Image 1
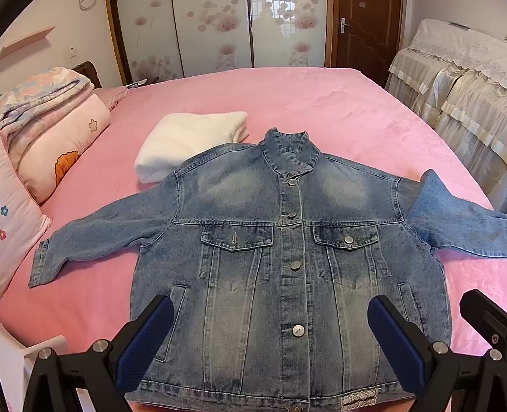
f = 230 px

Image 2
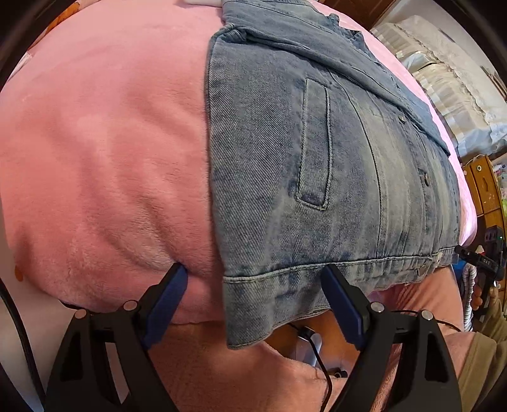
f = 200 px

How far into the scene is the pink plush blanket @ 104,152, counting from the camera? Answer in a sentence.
It's about 0.085 m away.

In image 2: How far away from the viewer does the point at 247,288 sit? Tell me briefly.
Looks like 0.091 m.

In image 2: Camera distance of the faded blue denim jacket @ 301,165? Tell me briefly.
Looks like 0.117 m.

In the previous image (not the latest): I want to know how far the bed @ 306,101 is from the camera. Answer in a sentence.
That's 0.887 m.

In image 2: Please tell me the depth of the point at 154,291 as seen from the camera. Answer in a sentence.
The camera is 0.076 m from the point at 154,291.

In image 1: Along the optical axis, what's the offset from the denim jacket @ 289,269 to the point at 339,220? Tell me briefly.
0.062 m more distance.

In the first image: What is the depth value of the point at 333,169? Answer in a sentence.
That's 0.533 m.

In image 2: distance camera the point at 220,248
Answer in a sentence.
The point at 220,248 sits about 0.094 m away.

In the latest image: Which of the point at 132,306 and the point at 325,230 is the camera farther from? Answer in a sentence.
The point at 325,230 is further away.

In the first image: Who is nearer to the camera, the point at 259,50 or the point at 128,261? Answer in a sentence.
I'd say the point at 128,261.

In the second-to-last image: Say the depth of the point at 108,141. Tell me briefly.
Depth: 0.847 m.

